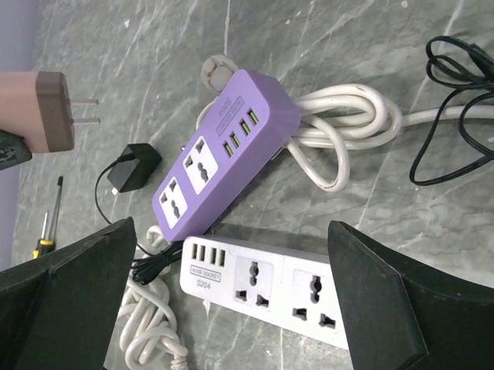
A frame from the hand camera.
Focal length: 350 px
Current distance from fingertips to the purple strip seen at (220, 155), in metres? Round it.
0.11
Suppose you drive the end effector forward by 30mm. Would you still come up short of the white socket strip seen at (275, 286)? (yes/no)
no
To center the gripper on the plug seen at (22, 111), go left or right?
left
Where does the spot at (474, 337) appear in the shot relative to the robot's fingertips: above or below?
below
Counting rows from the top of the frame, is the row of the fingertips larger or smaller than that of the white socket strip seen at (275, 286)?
smaller
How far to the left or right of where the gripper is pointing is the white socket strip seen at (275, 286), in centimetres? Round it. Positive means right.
3
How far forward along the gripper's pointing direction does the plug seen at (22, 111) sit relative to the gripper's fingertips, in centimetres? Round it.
6
